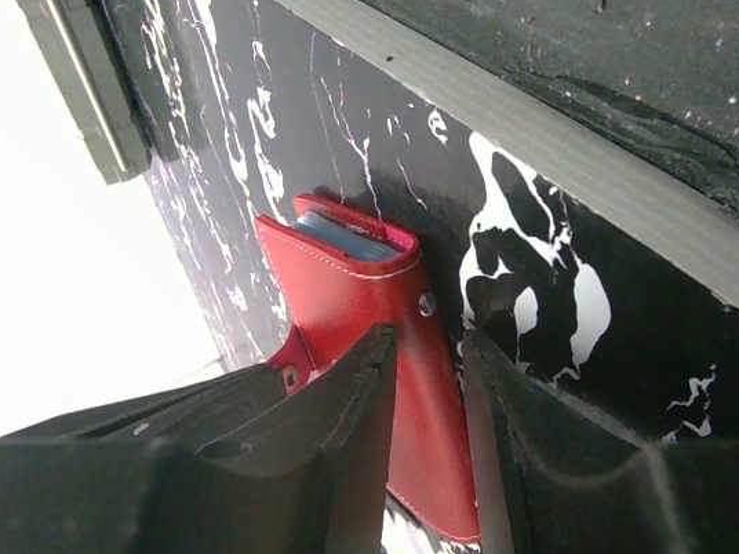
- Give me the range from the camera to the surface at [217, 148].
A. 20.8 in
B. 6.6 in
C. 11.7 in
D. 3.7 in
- C. 11.7 in
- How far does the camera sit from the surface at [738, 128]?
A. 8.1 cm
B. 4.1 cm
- A. 8.1 cm
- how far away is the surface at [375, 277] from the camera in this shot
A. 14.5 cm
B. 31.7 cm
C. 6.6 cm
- A. 14.5 cm
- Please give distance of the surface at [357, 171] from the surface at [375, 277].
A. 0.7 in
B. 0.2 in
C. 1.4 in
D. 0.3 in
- C. 1.4 in
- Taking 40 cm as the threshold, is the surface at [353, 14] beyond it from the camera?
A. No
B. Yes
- A. No
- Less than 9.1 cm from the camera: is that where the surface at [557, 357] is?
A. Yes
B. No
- B. No
